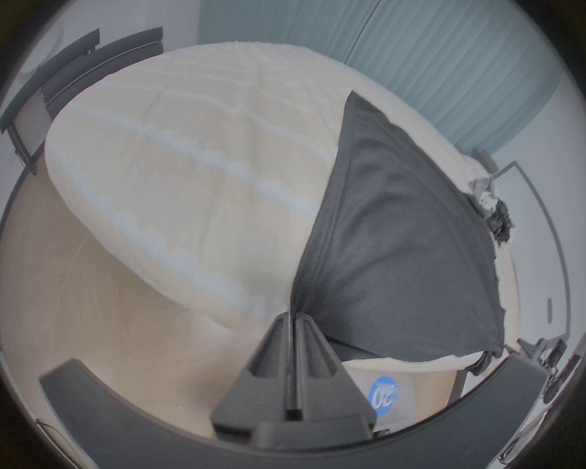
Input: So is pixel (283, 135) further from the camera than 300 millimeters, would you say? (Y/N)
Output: N
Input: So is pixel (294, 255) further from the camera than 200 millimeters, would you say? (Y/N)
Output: N
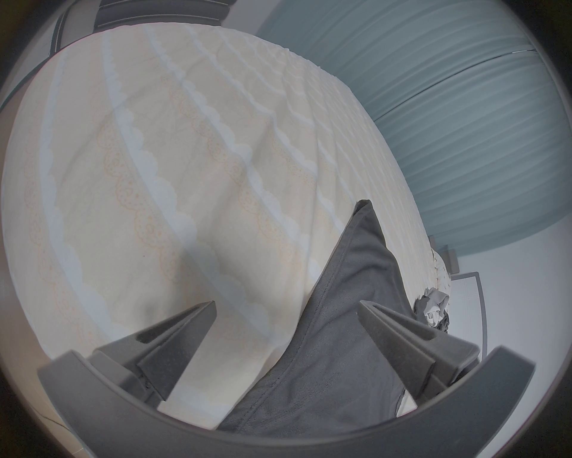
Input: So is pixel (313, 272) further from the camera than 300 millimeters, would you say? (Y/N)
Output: N
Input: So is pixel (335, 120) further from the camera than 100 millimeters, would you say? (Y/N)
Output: Y
